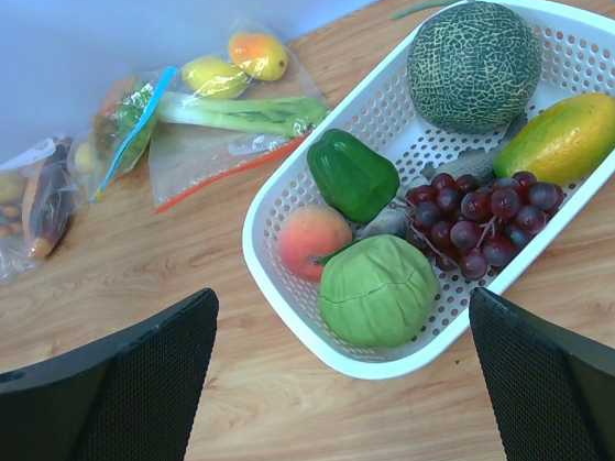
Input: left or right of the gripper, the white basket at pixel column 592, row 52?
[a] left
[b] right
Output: b
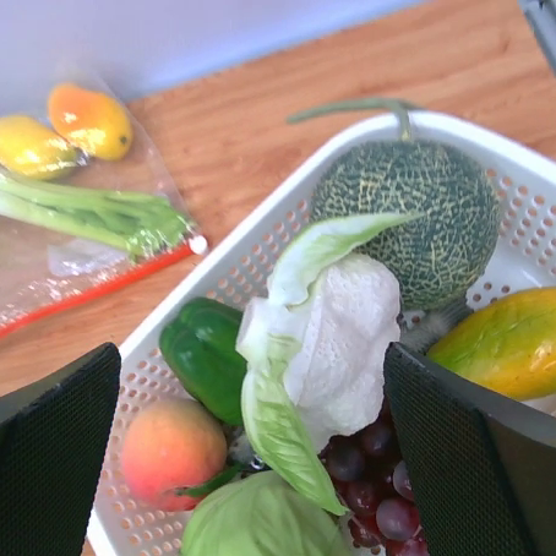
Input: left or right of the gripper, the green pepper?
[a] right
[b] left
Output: b
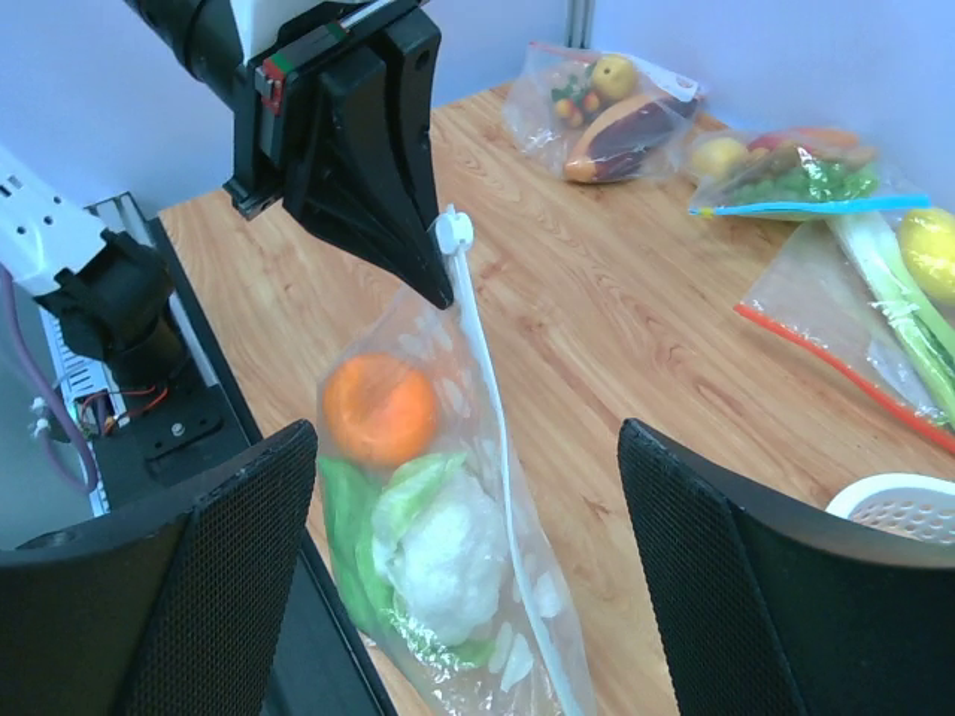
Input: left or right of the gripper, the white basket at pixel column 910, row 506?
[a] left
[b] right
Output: b
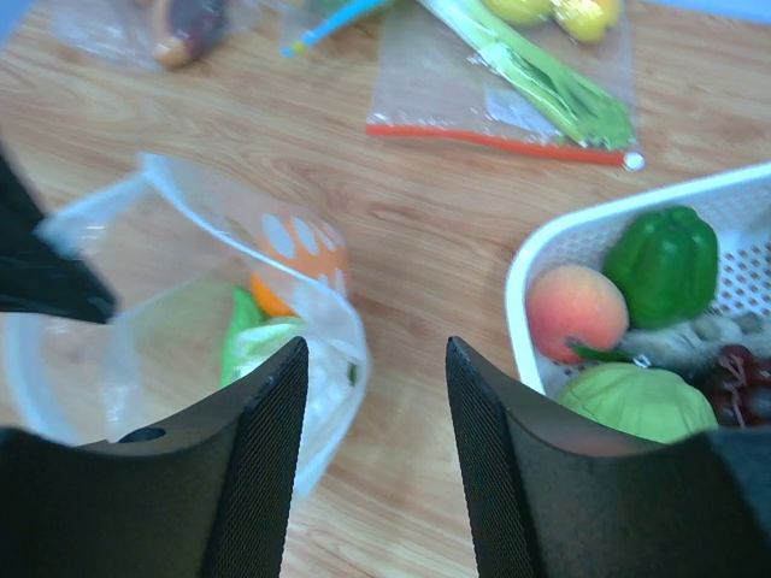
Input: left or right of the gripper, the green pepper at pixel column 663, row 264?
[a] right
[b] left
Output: a
